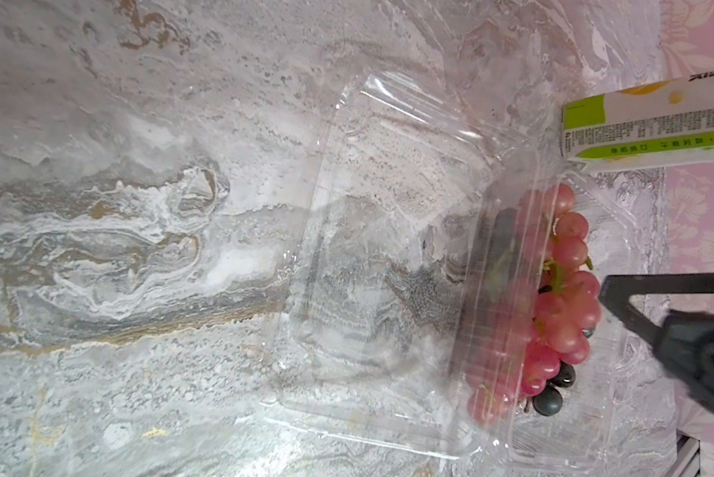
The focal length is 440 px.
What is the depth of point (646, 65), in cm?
45.4
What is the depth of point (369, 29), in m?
0.244
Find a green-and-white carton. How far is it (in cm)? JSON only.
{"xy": [684, 128], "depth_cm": 29.3}
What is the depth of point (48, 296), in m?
0.163
